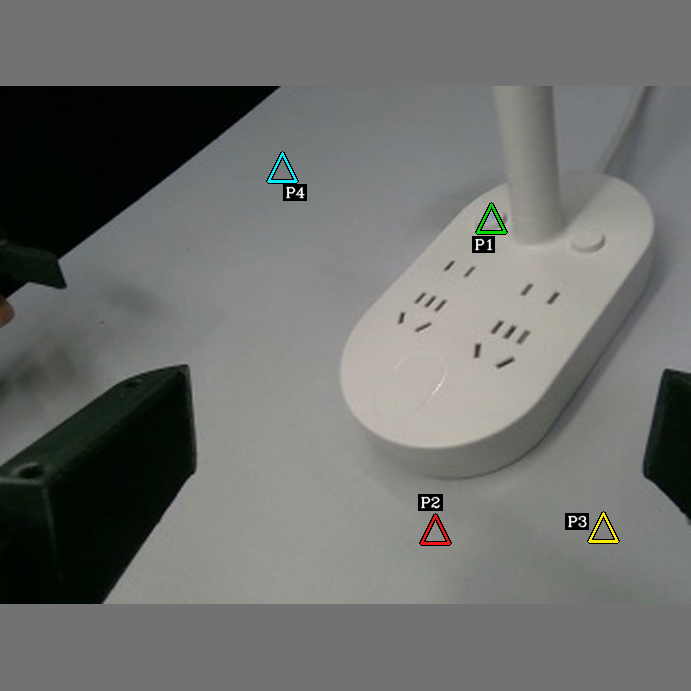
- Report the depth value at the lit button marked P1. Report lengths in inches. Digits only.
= 9.5
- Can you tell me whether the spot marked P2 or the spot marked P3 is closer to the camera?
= spot marked P3
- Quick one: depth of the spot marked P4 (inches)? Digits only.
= 18.3
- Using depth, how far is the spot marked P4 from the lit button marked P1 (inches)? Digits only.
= 11.3
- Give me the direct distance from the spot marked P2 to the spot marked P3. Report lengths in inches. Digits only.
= 2.4
